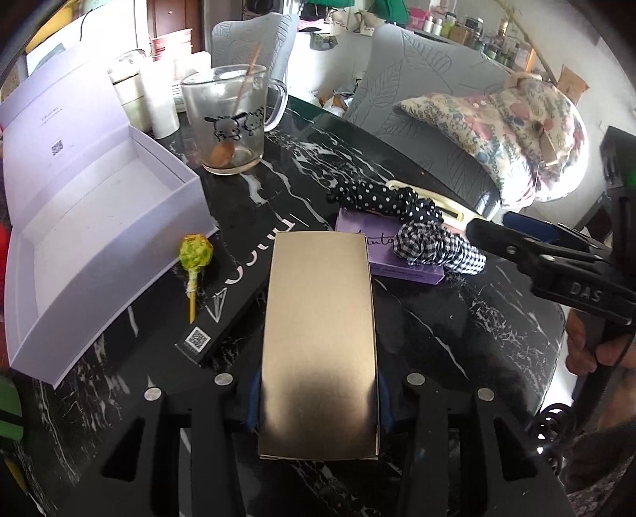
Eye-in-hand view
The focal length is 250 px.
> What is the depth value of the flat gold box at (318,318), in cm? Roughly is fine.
10 centimetres.
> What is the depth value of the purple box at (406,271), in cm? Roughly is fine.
18 centimetres.
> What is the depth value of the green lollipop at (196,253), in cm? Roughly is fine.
16 centimetres.
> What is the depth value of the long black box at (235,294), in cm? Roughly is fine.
14 centimetres.
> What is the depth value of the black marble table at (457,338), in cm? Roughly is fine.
16 centimetres.
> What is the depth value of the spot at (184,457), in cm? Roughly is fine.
10 centimetres.
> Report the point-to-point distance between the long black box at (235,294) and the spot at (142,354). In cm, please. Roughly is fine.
9 centimetres.
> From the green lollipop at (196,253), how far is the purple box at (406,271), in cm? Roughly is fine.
15 centimetres.
